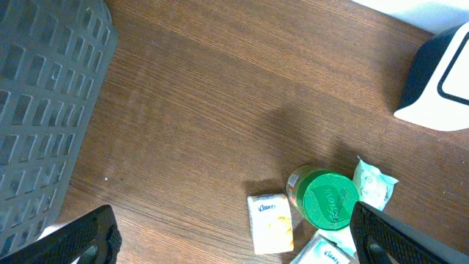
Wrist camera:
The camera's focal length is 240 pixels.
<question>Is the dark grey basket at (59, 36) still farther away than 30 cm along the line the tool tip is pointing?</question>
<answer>no</answer>
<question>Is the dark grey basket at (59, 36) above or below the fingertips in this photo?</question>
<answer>The dark grey basket at (59, 36) appears above the fingertips in the photo.</answer>
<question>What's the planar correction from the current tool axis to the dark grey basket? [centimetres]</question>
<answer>In the plane normal to the approach direction, the tool must move to align with the dark grey basket by 16.8 cm to the left and 5.6 cm up.</answer>
